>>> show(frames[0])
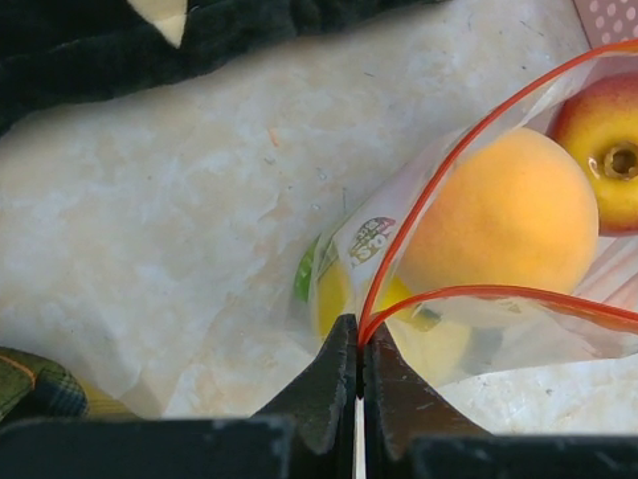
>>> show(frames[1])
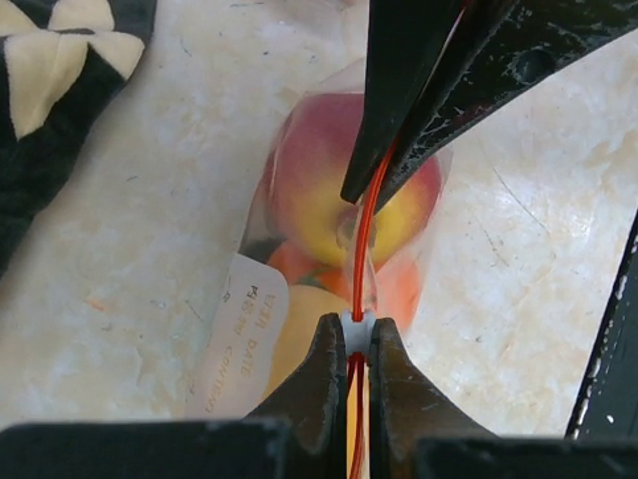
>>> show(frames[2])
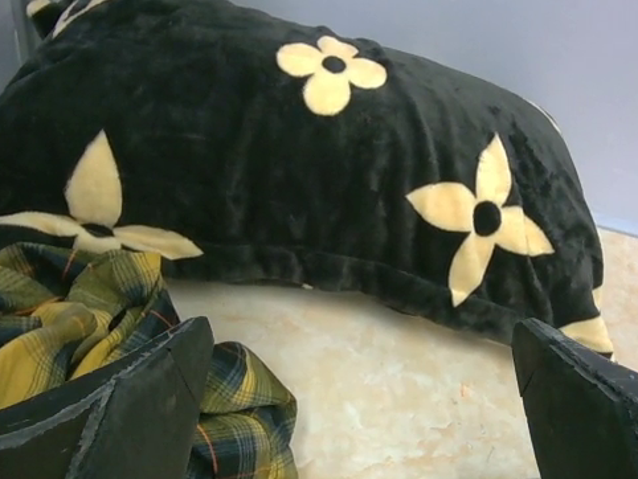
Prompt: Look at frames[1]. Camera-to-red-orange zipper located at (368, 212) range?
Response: It's about 15 centimeters away.

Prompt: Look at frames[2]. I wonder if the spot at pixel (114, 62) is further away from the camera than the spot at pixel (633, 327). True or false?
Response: False

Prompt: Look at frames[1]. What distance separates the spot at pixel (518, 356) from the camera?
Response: About 37 centimeters from the camera.

